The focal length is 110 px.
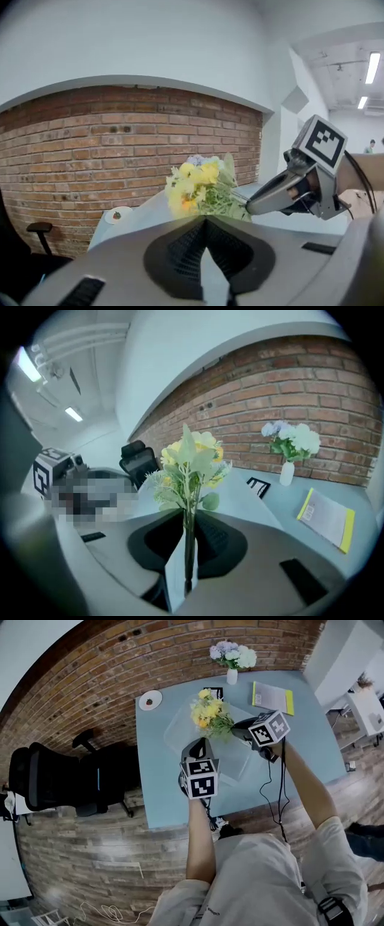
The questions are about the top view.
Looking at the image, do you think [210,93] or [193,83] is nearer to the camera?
[193,83]

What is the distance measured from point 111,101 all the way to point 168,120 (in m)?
0.318

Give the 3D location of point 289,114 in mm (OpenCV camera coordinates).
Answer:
(867, -369, 751)

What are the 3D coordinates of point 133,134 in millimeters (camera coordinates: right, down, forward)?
(-300, -97, 533)

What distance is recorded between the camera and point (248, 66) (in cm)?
60.4

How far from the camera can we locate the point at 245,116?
798 mm

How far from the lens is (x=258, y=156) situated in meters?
0.909

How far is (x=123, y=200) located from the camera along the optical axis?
0.533 meters

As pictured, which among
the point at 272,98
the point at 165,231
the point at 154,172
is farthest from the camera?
the point at 272,98

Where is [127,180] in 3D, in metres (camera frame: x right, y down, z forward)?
(-0.353, 0.144, 0.538)

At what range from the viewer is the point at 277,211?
0.457 m

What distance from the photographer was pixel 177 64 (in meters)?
0.450

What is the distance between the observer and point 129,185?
54.4cm

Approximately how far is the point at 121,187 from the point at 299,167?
2.319ft

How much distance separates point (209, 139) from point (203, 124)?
0.343ft

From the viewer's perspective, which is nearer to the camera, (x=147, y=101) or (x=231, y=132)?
(x=147, y=101)

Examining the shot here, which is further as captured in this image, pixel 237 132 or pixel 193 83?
pixel 237 132

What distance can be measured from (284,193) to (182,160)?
55.9 cm

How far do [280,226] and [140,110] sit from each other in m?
0.906

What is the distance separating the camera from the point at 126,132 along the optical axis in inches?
20.42

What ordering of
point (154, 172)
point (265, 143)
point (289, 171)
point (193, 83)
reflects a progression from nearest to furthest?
point (289, 171), point (193, 83), point (154, 172), point (265, 143)

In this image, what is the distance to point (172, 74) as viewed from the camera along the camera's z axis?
17.72 inches

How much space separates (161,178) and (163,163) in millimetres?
90
